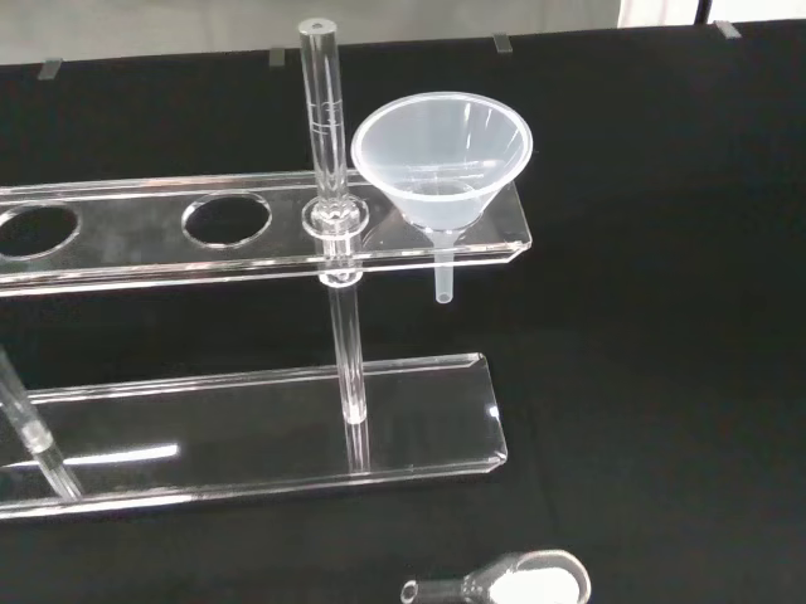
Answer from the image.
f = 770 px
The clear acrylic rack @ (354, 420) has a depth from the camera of 20.4 inches.
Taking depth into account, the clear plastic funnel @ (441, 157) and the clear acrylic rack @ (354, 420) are 7.6 inches apart.
